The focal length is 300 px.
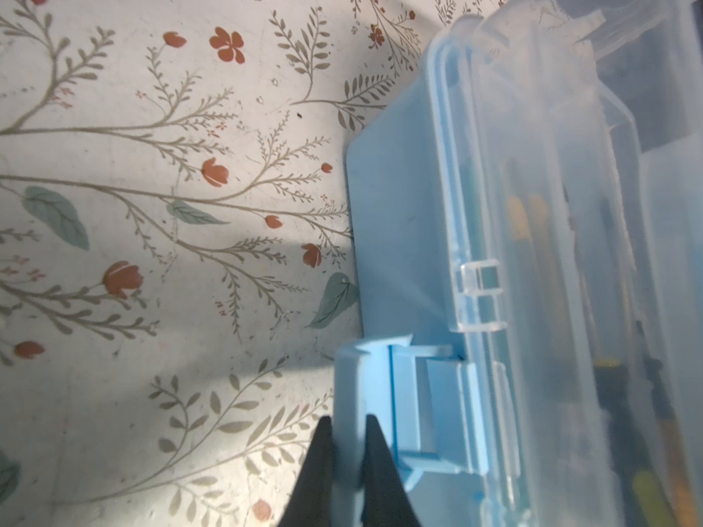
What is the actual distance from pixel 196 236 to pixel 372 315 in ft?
0.289

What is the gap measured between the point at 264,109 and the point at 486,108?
10.2 cm

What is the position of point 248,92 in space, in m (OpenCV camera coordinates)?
(-0.050, -0.077, 0.143)

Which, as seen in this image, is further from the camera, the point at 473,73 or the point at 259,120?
the point at 259,120

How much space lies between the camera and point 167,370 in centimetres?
11.0

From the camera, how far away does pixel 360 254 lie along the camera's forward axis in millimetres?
160

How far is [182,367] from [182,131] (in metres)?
0.090

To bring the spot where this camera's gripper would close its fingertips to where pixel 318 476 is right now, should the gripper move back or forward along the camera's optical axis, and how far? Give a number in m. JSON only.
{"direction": "back", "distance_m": 0.025}

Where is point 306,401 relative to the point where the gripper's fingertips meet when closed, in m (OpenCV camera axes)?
(-0.019, 0.010, 0.045)

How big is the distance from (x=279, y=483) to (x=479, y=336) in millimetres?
103

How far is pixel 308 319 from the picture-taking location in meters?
0.145

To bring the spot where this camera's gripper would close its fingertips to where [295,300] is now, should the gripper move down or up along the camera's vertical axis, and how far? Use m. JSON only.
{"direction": "up", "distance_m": 0.034}

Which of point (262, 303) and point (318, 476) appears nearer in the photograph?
point (318, 476)

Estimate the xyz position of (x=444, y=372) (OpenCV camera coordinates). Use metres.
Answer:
(0.030, 0.034, 0.098)

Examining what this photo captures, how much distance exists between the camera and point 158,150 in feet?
0.386

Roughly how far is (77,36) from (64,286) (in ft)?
0.284

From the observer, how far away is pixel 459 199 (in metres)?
0.100

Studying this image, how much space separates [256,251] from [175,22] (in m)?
0.099

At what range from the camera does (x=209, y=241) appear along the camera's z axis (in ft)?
0.407

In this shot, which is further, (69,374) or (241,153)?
(241,153)

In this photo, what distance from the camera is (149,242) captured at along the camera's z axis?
11.2cm

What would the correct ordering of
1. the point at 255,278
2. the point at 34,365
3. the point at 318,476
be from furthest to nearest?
the point at 255,278 → the point at 34,365 → the point at 318,476

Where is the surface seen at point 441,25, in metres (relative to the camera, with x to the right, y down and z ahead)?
(0.075, -0.185, 0.248)

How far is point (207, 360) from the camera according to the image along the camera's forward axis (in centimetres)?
11.8

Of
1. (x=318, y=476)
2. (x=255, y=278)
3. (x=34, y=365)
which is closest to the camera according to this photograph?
(x=318, y=476)

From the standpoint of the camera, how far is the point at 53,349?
9.3cm

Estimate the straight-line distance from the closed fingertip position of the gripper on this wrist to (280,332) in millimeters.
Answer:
56
